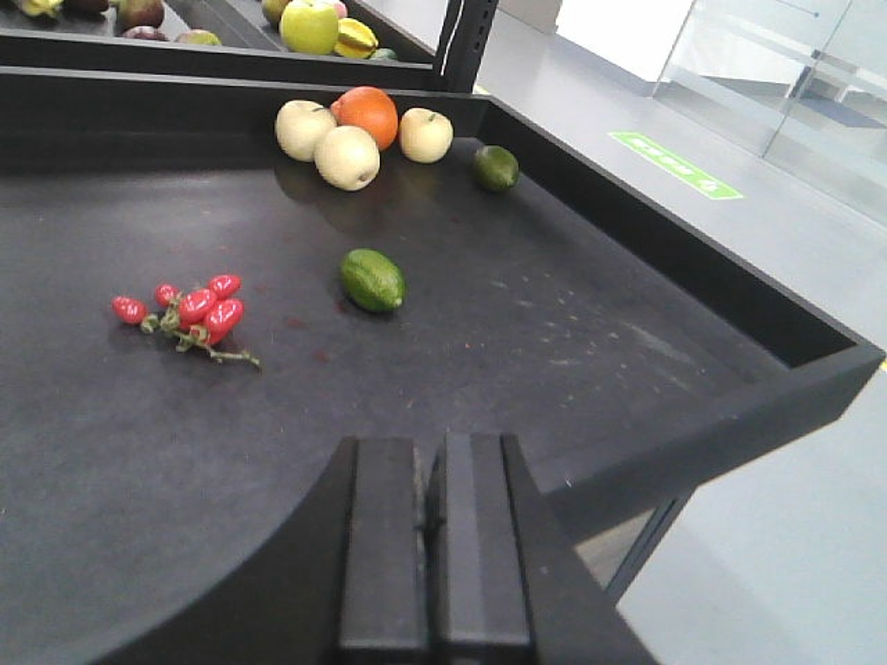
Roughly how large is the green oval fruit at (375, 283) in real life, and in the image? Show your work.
Real size ≈ 7.7 cm
Edge pixels: (346, 254), (398, 306)
Size in the image = sqrt((398 - 346)^2 + (306 - 254)^2) = 74 px
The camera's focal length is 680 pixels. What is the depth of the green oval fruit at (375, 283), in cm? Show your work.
Depth = focal length * real size / size in the image = 680 * 7.7 / 74 = 70.8 cm
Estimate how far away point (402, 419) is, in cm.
57.4
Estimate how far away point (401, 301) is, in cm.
67.2
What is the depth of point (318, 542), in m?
0.090
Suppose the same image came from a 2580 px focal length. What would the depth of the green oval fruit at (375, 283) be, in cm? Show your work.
Depth = focal length * real size / size in the image = 2580 * 7.7 / 74 = 268.5 cm
